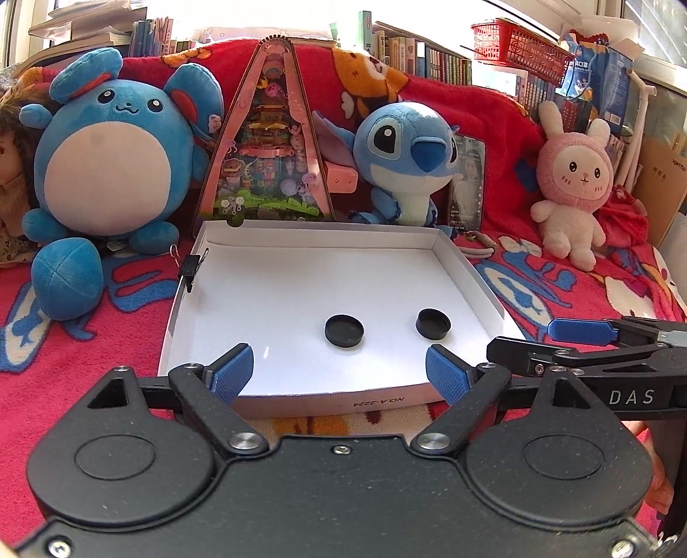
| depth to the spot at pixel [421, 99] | 44.9 centimetres |
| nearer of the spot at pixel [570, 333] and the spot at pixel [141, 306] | the spot at pixel [570, 333] |
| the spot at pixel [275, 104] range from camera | 31.1 centimetres |
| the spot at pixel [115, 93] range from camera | 23.6 centimetres |
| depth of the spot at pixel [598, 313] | 37.1 centimetres |
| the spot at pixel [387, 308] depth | 31.9 centimetres |
